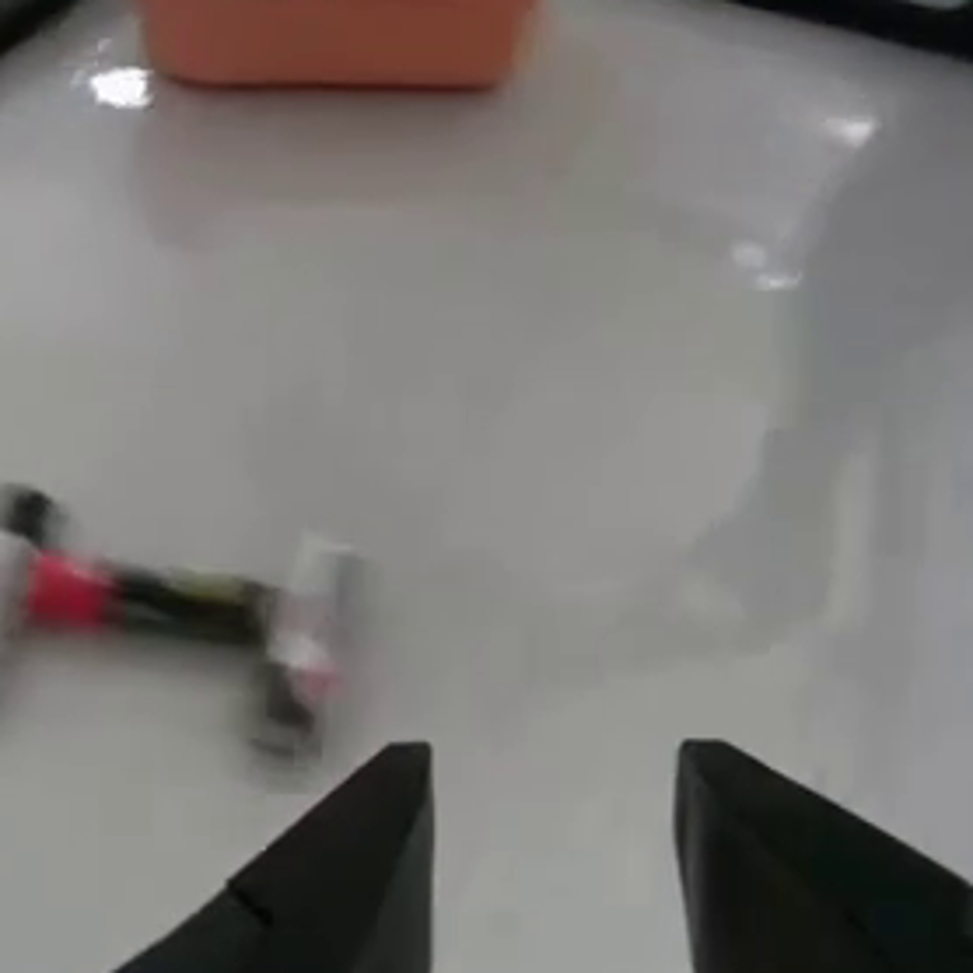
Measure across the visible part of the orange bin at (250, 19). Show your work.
Actual span ≈ 13.2 cm
Opposite edges: (145, 21), (530, 21)
Span in the image = 530 − 145 = 385 px
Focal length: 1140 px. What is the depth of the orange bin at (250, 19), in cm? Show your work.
Distance from the camera = focal length × actual span ÷ span in the image = 1140 × 13.2 ÷ 385 = 39.1 cm
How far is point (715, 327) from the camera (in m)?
0.339
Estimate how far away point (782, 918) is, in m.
0.079
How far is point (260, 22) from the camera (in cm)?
37.5
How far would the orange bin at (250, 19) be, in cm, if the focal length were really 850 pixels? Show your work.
Distance from the camera = focal length × actual span ÷ span in the image = 850 × 13.2 ÷ 385 = 29.1 cm
